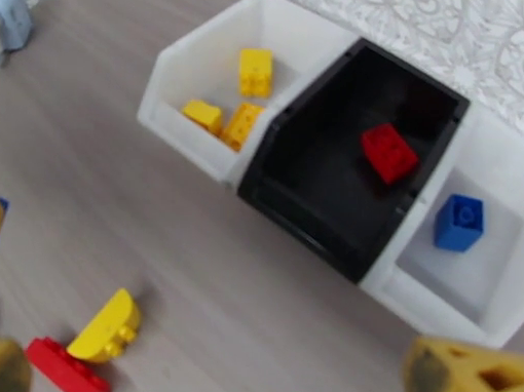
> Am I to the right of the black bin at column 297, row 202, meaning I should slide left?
No.
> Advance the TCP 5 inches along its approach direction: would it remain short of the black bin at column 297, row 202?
Yes.
